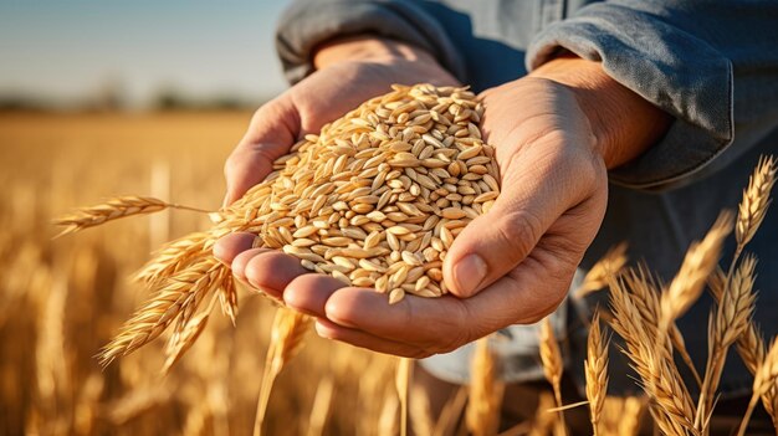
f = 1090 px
**Let me know the depth of the wheat ear near 114,211. (in cm)**
The picture puts the wheat ear near 114,211 at a depth of 45.7 centimetres.

